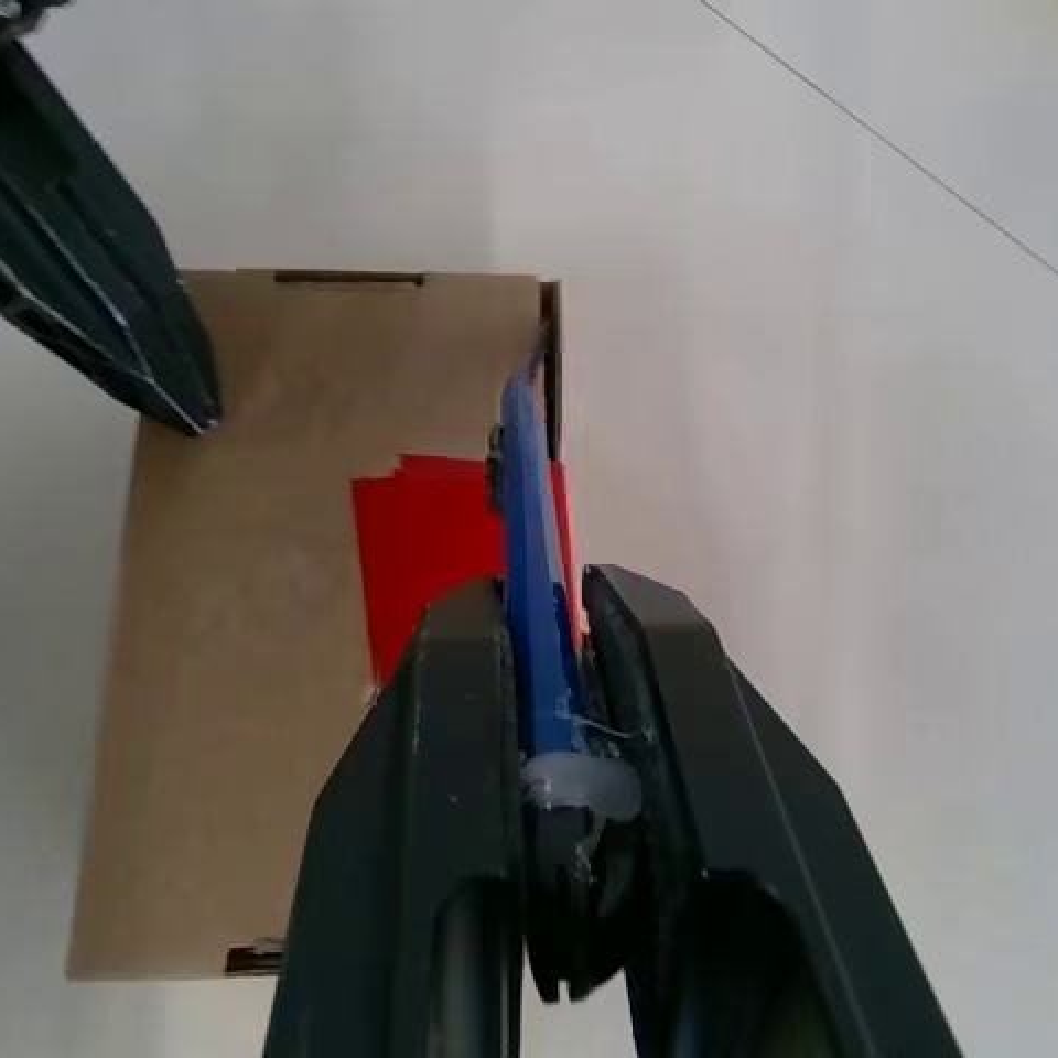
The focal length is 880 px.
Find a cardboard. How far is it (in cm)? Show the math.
Location: (241, 666)
Endpoints: (79, 977), (378, 275)
Apparent size = sqrt((378 - 79)^2 + (977 - 275)^2) = 763 px
True size ≈ 13.9 cm
Distance from the camera = focal length * true size / apparent size = 880 * 13.9 / 763 = 16.0 cm
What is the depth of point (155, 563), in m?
0.161
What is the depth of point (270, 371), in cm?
17.6
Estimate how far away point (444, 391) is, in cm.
17.7
